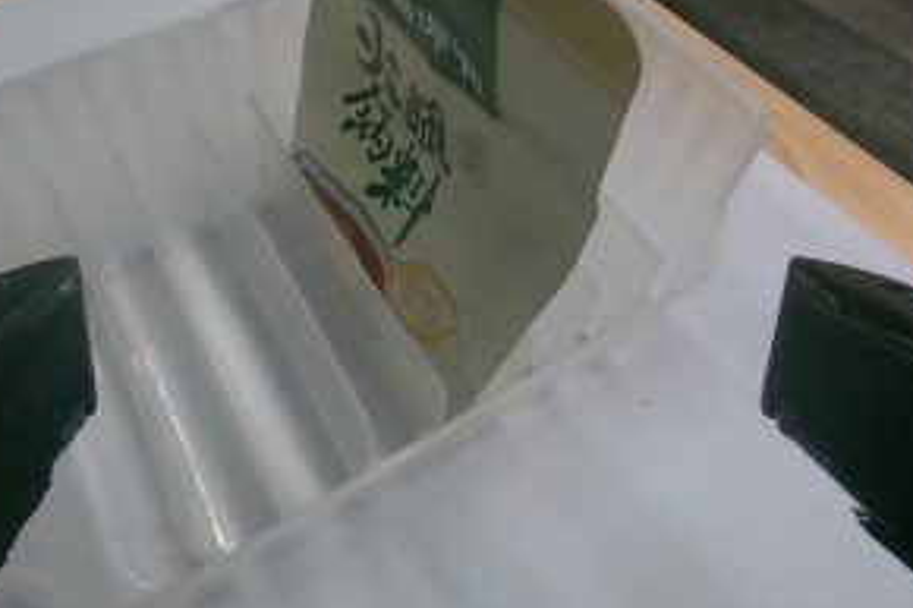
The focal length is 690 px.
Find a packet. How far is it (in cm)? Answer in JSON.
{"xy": [473, 61], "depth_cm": 14.4}
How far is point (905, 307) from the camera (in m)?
0.07
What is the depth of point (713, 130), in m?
0.21
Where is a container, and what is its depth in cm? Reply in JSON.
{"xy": [111, 162], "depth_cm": 23.7}
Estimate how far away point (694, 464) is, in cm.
22.9
